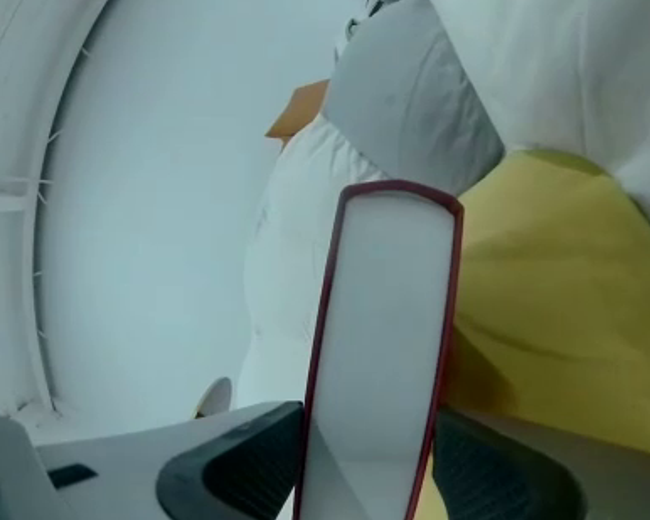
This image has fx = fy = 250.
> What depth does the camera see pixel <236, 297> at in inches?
58.8 inches.
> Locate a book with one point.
<381, 342>
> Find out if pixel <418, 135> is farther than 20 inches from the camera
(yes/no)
No.
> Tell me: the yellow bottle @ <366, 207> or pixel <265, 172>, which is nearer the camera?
I don't see the yellow bottle anywhere in the frame.
